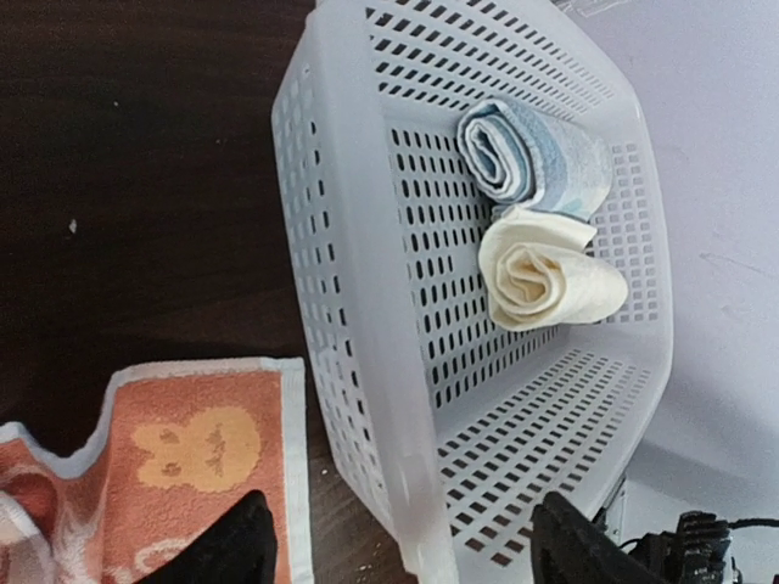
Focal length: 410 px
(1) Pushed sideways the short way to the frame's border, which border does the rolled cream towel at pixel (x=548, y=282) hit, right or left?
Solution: Right.
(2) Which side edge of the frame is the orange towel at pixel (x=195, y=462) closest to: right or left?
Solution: Left.
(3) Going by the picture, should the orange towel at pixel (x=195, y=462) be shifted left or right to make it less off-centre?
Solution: Right.
